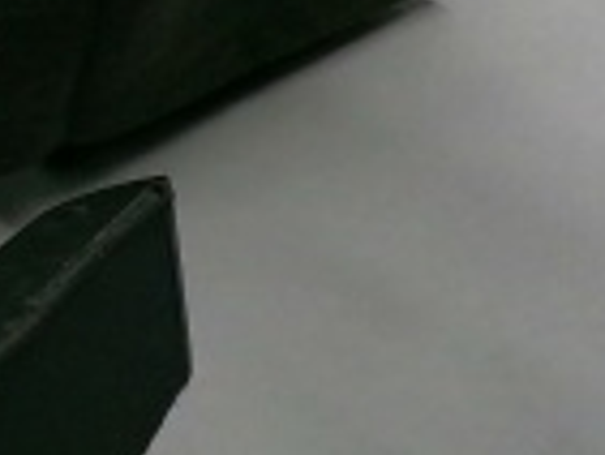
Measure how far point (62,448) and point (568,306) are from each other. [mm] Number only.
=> 99
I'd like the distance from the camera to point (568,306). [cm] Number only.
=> 15.4
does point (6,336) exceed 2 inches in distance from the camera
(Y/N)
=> Y
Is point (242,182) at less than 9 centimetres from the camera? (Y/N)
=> N
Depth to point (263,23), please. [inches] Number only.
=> 7.8
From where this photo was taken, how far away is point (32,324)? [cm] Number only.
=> 7.4
